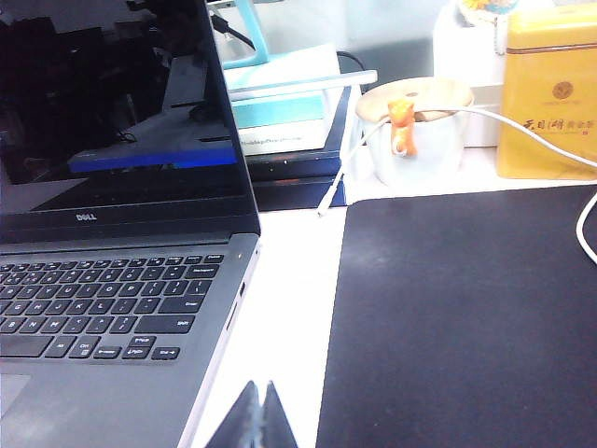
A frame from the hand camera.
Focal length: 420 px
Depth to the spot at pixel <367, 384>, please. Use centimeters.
24.4 cm

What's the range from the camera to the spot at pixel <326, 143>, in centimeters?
42.5 cm

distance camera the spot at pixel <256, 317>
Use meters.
0.305 m

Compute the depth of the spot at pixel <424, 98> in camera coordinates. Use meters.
0.383 m

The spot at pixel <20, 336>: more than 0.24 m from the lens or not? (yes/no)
yes

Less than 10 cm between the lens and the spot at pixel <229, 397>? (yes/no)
no

